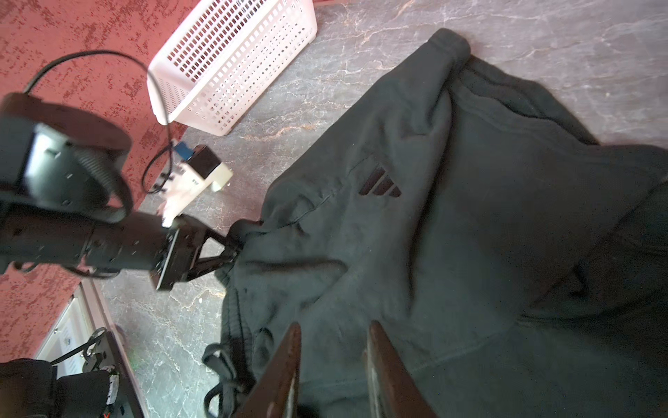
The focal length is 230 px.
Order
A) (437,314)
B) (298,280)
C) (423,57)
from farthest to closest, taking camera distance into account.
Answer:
(423,57), (298,280), (437,314)

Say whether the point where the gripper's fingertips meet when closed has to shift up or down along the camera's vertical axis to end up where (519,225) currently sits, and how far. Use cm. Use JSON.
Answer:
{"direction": "up", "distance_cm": 3.3}

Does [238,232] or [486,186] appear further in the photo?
[238,232]

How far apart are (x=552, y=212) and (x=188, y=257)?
33.8cm

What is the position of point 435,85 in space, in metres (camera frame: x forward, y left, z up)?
(0.256, -0.116, 0.119)

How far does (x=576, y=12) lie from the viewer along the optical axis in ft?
0.826

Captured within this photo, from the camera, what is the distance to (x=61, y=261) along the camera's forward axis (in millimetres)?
197

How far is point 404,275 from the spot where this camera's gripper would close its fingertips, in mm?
133

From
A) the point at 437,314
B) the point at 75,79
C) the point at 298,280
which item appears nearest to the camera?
the point at 437,314

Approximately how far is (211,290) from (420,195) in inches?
12.80

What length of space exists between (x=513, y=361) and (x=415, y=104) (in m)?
0.235

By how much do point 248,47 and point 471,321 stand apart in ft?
1.470

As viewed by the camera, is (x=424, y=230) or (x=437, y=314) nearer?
(x=437, y=314)

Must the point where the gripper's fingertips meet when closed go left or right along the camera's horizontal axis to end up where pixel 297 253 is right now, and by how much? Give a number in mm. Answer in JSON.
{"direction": "left", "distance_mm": 36}

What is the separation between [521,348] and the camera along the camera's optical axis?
171 millimetres

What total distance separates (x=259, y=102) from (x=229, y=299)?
345 millimetres

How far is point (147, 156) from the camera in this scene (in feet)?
1.892

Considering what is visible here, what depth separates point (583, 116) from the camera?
217 millimetres

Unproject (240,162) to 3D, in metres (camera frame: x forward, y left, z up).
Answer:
(0.431, 0.163, 0.069)

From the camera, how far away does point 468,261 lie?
0.198 m

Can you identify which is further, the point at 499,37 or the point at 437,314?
the point at 499,37

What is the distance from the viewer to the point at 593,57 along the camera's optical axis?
230 millimetres

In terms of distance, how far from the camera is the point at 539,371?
0.163 m

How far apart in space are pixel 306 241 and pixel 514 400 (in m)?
0.213

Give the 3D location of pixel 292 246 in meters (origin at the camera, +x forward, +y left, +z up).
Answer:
(0.280, 0.045, -0.049)

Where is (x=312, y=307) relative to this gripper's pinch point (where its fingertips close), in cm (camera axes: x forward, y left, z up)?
(14.6, 1.7, -5.0)

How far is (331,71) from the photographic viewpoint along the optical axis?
40.0 centimetres
